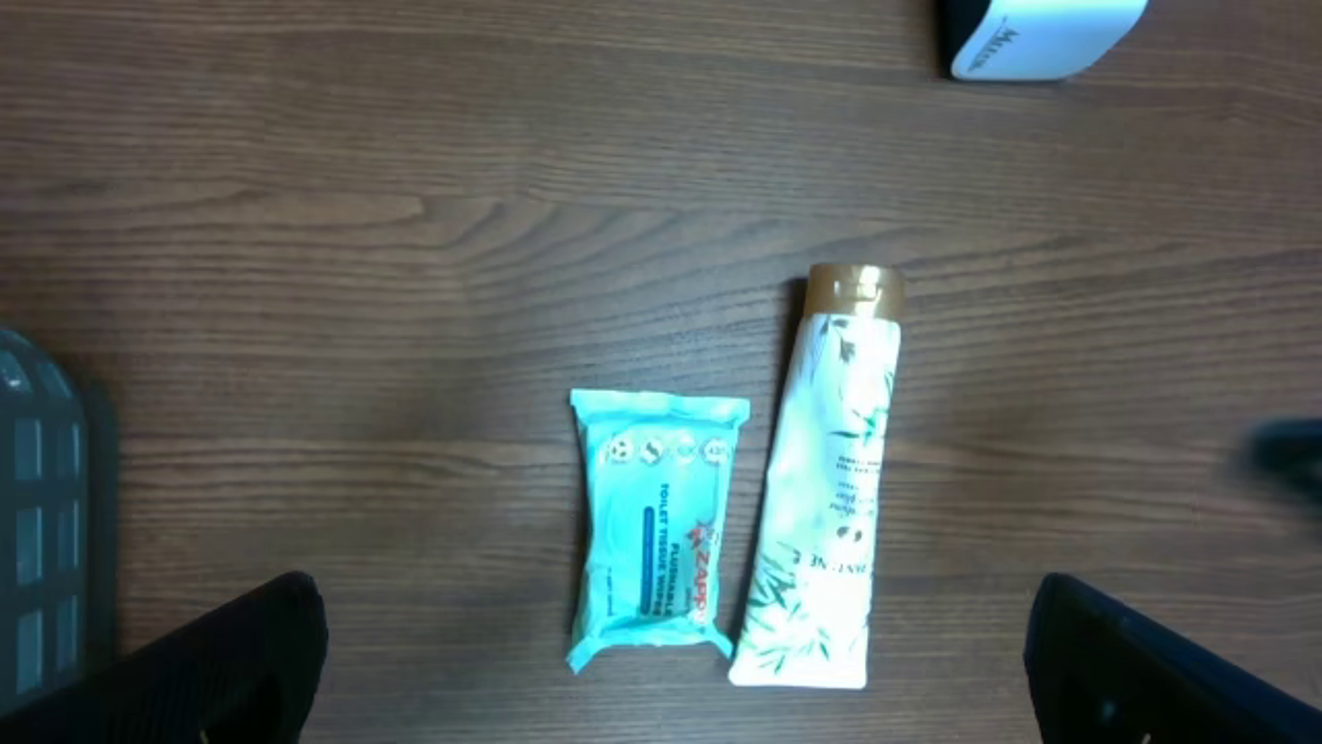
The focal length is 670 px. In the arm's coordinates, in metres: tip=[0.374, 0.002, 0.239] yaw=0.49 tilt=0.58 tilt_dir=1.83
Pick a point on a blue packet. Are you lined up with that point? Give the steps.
Blue packet: at (657, 437)
Spot straight below the gripper: (588, 497)
Gap right in the picture ≈ 0.031 m
Gap up in the picture ≈ 0.029 m
Picture right, in the arm's axes = (cos(yaw), sin(yaw)) = (cos(0.49), sin(0.49)) = (0.882, 0.471)
Picture up, in the arm's axes = (-sin(yaw), cos(yaw)) = (-0.471, 0.882)
Move = gap right × picture right + gap up × picture up = 0.031 × (0.882, 0.471) + 0.029 × (-0.471, 0.882) = (0.014, 0.040) m
Target = tip + move = (0.374, 0.002) + (0.014, 0.040) = (0.388, 0.042) m
Length of the move = √(0.014² + 0.040²) = 0.042 m
Lined up (within 0.02 m)? 0.042 ≥ 0.02, so no
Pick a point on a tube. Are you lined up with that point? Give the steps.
Tube: at (810, 596)
Spot straight below the gripper: (588, 497)
Gap right in the picture ≈ 0.105 m
Gap up in the picture ≈ -0.046 m
Picture right, in the arm's axes = (cos(yaw), sin(yaw)) = (cos(0.49), sin(0.49)) = (0.882, 0.471)
Picture up, in the arm's axes = (-sin(yaw), cos(yaw)) = (-0.471, 0.882)
Move = gap right × picture right + gap up × picture up = 0.105 × (0.882, 0.471) + (-0.046) × (-0.471, 0.882) = (0.114, 0.009) m
Target = tip + move = (0.374, 0.002) + (0.114, 0.009) = (0.488, 0.011) m
Length of the move = √(0.114² + 0.009²) = 0.114 m
Lined up (within 0.02 m)? 0.114 ≥ 0.02, so no
